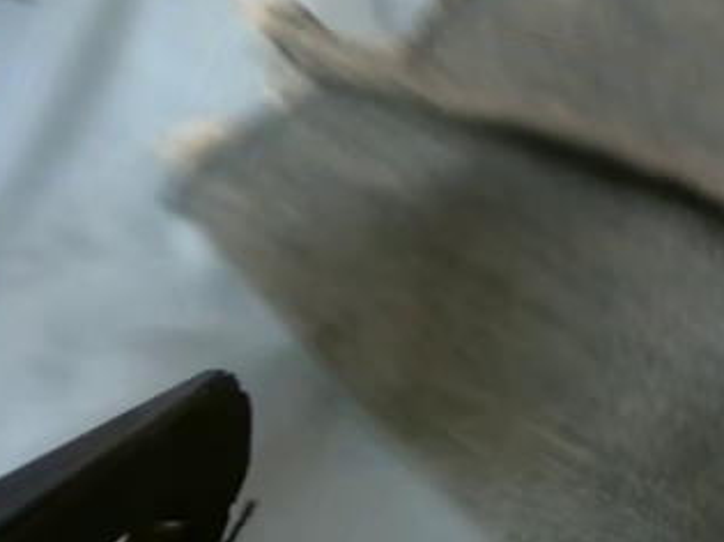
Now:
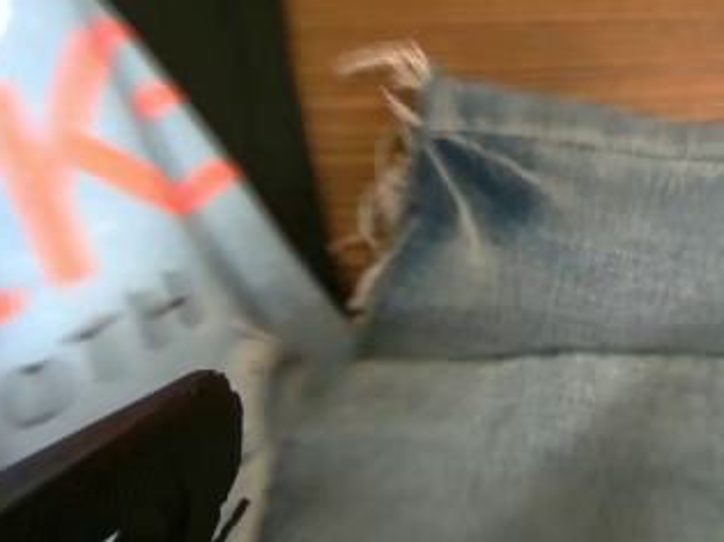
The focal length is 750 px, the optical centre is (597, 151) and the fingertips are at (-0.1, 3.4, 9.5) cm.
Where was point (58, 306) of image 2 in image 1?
out of view
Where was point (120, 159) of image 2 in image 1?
out of view
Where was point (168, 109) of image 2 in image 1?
out of view
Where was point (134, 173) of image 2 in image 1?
out of view
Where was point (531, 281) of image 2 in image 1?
[601, 14]
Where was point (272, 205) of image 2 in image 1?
out of view
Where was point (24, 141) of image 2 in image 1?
out of view
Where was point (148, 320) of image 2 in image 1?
out of view
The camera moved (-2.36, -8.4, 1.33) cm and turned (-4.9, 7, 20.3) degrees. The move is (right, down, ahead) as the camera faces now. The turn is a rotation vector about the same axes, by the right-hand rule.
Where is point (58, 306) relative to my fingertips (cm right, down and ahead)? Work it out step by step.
In image 1: out of view, so can't triangulate
Depth by eye ≈ 17.8 cm
Right of the camera ≈ -13.0 cm
Down from the camera ≈ 3.7 cm
From the fingertips = (right, down, depth) − fingertips = (-13.0, 3.7, 17.8) − (-0.1, 3.4, 9.5) = (-12.9, 0.3, 8.3) cm
Between the fingers? no
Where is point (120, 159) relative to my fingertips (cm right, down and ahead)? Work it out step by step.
In image 1: out of view, so can't triangulate
Depth by eye ≈ 18.8 cm
Right of the camera = (x − centre x) × depth ÷ focal length = (120 − 597) × 18.8 ÷ 750 = -12.0 cm
Down from the camera = (y − centre y) × depth ÷ focal length = (159 − 151) × 18.8 ÷ 750 = 0.2 cm
From the fingertips = (right, down, depth) − fingertips = (-12.0, 0.2, 18.8) − (-0.1, 3.4, 9.5) = (-11.9, -3.2, 9.3) cm
Between the fingers? no
